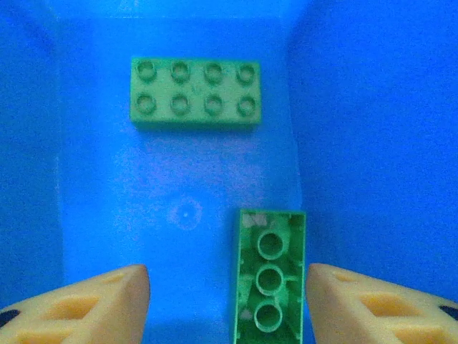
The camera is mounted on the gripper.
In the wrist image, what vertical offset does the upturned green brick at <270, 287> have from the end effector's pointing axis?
Down by 0.032 m
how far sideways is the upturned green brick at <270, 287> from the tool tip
Right by 0.020 m
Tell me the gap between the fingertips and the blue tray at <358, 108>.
Roughly 0.075 m
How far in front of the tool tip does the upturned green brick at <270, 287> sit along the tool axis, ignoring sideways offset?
Roughly 0.025 m
